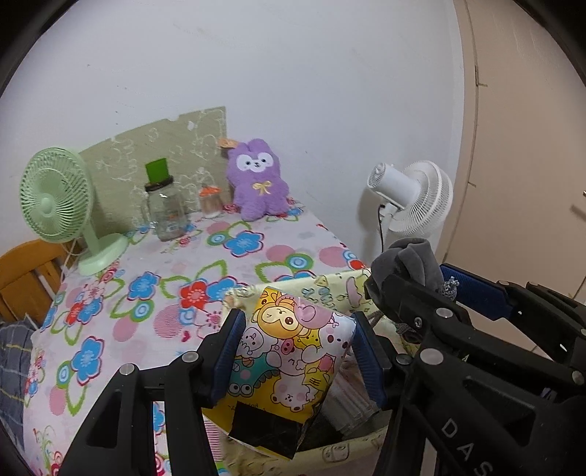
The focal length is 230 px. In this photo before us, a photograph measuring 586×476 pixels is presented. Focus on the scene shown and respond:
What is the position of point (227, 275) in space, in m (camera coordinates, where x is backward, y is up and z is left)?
(-0.365, -0.033, 0.113)

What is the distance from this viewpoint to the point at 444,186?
0.535 meters

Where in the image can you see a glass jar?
(167, 210)

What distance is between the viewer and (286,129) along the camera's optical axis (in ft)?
1.866

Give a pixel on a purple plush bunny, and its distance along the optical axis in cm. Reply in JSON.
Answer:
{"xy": [256, 179], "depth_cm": 49.7}

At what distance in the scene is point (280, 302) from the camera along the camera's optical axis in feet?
0.344

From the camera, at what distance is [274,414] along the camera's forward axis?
0.247ft

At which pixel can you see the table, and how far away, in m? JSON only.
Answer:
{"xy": [175, 264], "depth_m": 0.397}

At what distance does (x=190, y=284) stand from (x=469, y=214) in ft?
3.873

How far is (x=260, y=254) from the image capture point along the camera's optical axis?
1.347 ft

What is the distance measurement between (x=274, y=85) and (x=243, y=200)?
341mm

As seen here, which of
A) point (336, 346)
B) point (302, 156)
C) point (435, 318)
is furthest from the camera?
point (302, 156)

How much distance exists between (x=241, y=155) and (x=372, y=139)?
1.519ft

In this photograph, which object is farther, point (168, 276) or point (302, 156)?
point (302, 156)

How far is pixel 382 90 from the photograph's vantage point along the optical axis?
57.9cm

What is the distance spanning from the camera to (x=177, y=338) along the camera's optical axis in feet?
0.856

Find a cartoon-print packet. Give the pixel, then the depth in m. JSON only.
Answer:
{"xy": [293, 347], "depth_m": 0.093}

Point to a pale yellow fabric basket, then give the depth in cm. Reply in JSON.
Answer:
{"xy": [329, 289], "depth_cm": 21.1}

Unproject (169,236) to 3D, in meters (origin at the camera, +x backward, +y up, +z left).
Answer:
(-0.463, 0.045, 0.293)

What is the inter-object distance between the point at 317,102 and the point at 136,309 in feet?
2.231

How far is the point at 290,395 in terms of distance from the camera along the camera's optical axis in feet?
0.264

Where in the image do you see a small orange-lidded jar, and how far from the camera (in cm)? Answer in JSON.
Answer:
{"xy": [210, 203], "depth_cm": 52.8}

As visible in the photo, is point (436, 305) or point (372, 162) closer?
point (436, 305)
